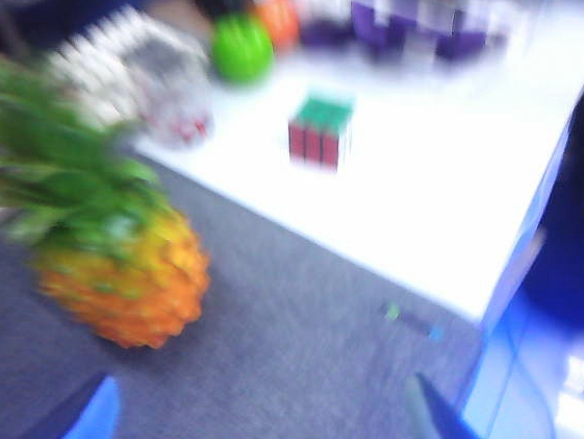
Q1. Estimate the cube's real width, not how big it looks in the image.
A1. 5.2 cm.

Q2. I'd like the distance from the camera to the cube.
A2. 47.1 cm.

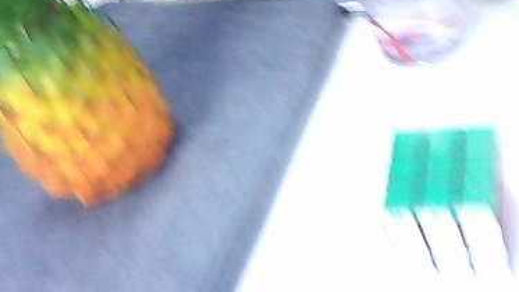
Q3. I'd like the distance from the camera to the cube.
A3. 30.8 cm.

